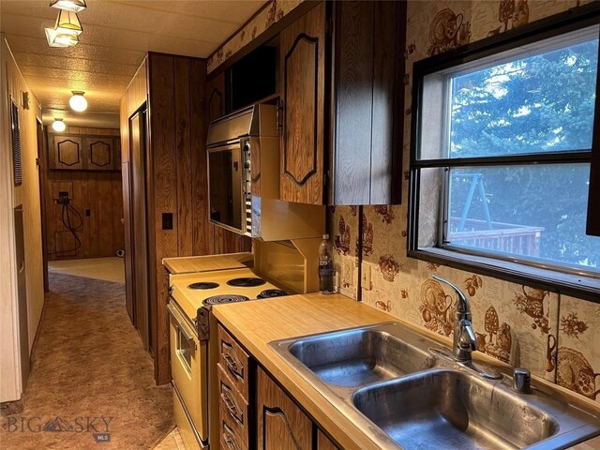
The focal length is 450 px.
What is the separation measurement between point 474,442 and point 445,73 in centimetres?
121

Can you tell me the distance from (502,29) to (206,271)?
2037 mm

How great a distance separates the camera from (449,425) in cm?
137

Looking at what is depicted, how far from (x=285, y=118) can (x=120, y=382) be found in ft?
7.84

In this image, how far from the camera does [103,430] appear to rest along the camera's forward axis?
104 inches

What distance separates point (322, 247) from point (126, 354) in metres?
2.40

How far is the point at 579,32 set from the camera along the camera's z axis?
1.18m

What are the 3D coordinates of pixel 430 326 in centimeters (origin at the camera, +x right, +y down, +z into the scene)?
(48, 37, 166)

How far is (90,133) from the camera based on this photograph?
7.82 meters

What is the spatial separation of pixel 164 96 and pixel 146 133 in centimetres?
38

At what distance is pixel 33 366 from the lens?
349cm

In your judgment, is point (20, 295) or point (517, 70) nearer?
point (517, 70)

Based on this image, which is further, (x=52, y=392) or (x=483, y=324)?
(x=52, y=392)

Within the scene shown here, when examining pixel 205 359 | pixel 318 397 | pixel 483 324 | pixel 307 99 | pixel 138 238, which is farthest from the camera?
pixel 138 238

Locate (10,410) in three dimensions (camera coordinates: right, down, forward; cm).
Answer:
(-180, 115, 282)

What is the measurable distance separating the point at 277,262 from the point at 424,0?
4.98 feet

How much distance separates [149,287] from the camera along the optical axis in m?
3.48

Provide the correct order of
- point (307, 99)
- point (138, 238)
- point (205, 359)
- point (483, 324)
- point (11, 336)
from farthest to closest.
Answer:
1. point (138, 238)
2. point (11, 336)
3. point (205, 359)
4. point (307, 99)
5. point (483, 324)

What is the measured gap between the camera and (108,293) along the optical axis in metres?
5.67

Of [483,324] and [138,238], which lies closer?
[483,324]

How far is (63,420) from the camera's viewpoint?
2736mm

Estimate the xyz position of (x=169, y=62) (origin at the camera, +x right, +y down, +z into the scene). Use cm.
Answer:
(-89, -111, 309)

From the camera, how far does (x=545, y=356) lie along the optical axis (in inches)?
50.0
